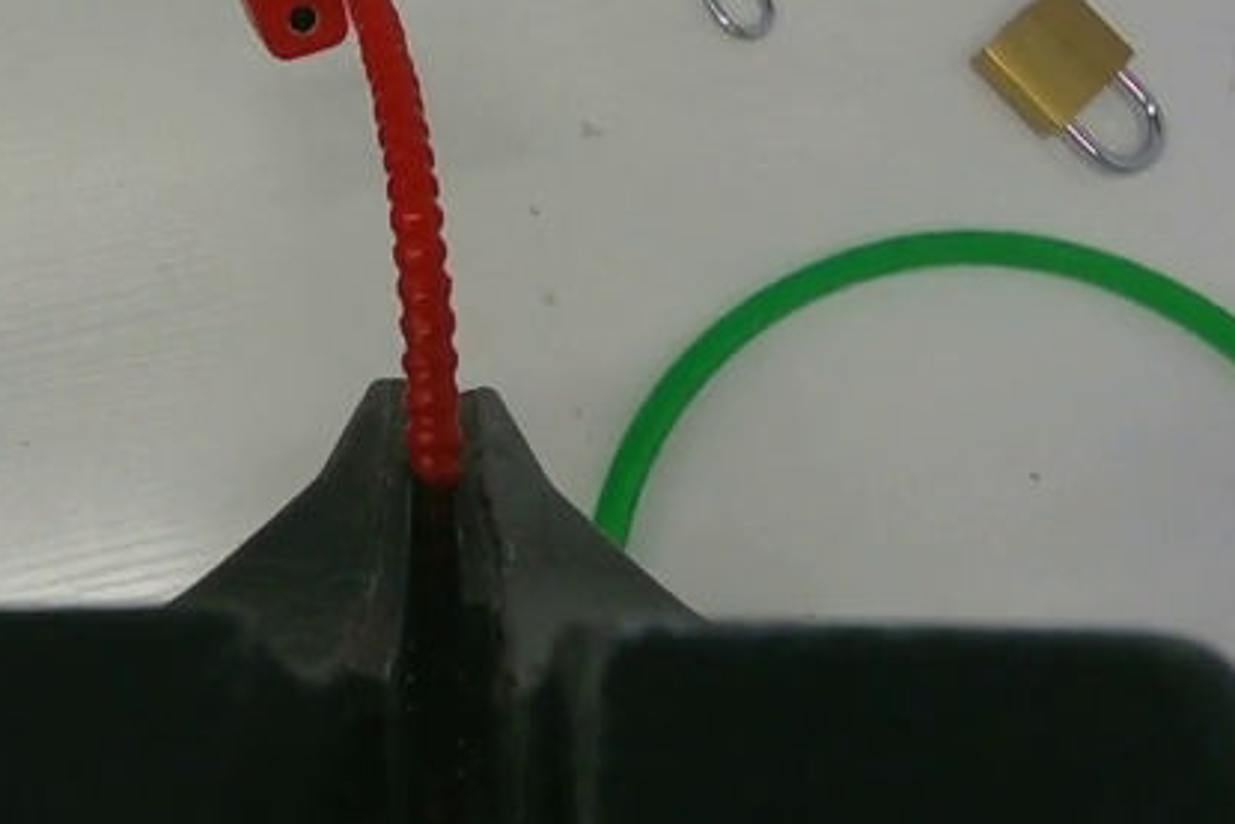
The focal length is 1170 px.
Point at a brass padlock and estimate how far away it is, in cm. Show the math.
Location: (1060, 52)
Endpoints: (1013, 19), (1154, 160)
Size in pixels = sqrt((1154 - 1013)^2 + (160 - 19)^2) = 199 px
Real size ≈ 7.4 cm
Distance from the camera = focal length * real size / size in pixels = 1170 * 7.4 / 199 = 43.5 cm
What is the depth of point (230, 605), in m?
0.080
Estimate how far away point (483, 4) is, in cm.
40.5
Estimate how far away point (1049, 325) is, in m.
0.404
